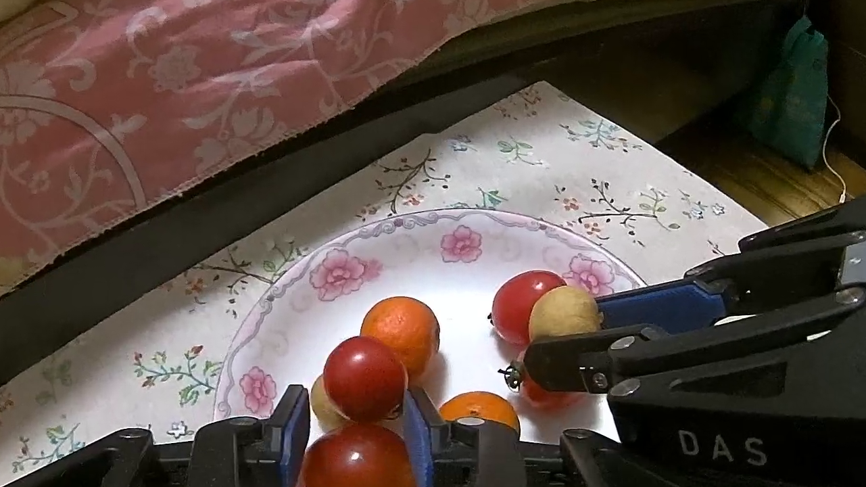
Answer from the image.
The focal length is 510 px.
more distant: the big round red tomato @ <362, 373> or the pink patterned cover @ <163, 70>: pink patterned cover
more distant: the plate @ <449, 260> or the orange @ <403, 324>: plate
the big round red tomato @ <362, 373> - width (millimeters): 24
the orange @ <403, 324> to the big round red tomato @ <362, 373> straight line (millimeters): 36
